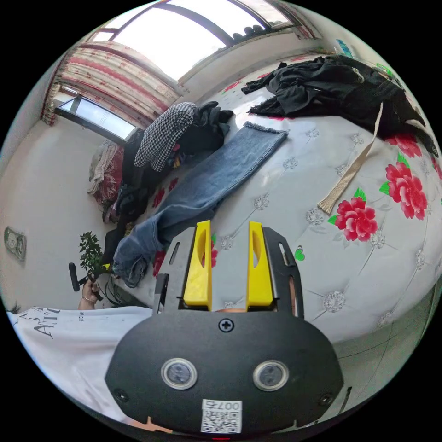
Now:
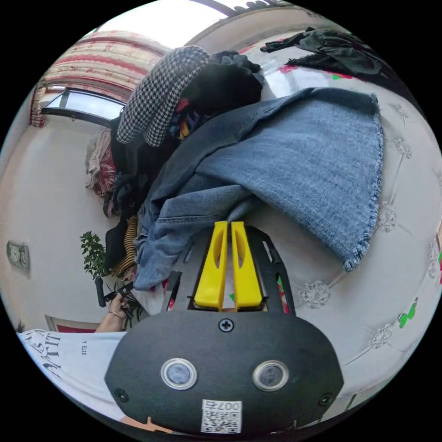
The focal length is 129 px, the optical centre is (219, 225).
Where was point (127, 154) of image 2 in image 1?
[135, 172]
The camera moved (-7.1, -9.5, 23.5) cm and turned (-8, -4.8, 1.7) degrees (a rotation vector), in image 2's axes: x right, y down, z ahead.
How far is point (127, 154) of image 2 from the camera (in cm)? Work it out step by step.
Same point in image 1: (135, 172)
Lens distortion: too large to triangulate
Depth by eye ~ 51.5 cm
